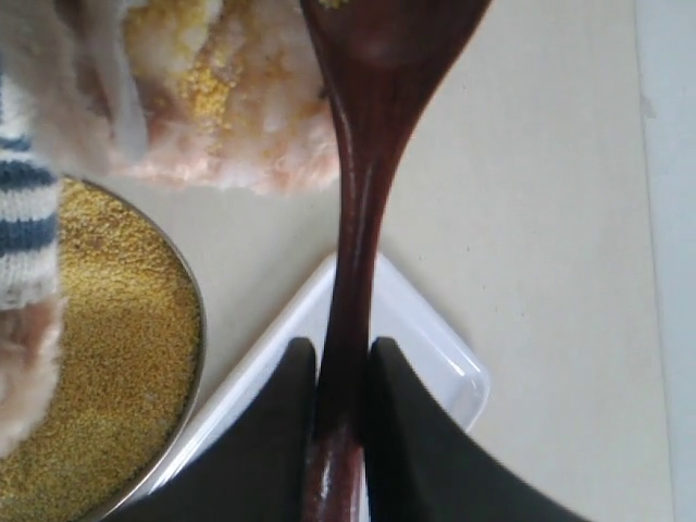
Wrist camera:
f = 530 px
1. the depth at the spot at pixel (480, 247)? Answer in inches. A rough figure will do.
15 in
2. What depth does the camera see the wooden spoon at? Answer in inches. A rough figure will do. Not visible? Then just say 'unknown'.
4 in
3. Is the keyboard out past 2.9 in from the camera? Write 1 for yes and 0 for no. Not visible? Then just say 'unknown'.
unknown
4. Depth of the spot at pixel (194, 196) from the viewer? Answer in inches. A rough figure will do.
11 in
